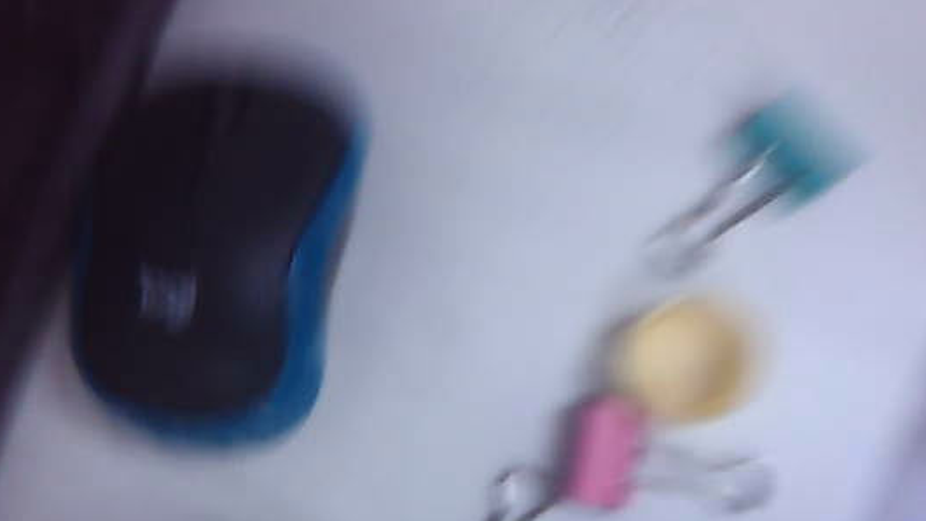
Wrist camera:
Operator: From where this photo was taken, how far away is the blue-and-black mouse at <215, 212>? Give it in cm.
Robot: approx. 16.3 centimetres
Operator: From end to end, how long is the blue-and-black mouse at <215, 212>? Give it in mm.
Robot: approx. 81 millimetres
